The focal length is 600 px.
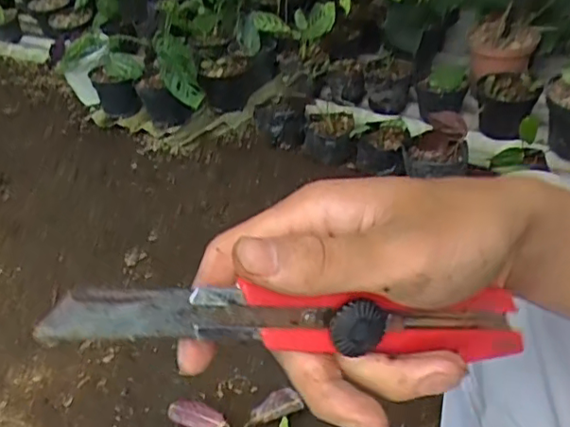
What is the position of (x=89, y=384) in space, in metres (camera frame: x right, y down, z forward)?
(-0.272, 0.237, 0.828)

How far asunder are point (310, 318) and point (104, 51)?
1402 mm

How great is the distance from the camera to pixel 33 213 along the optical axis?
3.905ft

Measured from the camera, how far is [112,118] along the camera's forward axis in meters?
1.40

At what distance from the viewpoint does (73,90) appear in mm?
1532

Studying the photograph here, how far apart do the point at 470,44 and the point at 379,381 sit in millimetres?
1393

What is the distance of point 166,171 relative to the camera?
4.105 ft

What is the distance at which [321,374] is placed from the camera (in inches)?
8.69

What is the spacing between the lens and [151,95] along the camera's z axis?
1315 mm

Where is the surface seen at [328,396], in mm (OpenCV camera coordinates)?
(16, 66, 215)

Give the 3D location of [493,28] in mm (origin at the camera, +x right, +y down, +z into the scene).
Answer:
(480, -424, 1369)

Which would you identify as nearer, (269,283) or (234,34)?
(269,283)

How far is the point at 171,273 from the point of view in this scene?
1.03 m

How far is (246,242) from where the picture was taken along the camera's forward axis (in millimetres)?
203

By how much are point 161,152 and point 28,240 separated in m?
0.34

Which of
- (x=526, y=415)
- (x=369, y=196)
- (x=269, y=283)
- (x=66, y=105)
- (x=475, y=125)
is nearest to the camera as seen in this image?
(x=269, y=283)

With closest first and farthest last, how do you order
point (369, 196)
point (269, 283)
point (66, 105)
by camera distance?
point (269, 283), point (369, 196), point (66, 105)

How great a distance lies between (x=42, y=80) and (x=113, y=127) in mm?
399

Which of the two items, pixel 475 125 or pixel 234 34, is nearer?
pixel 475 125

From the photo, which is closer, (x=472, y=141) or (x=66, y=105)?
(x=472, y=141)

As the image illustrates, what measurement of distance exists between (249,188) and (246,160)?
6.5cm

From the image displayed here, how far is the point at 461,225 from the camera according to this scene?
0.726 feet

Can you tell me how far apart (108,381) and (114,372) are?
15 millimetres
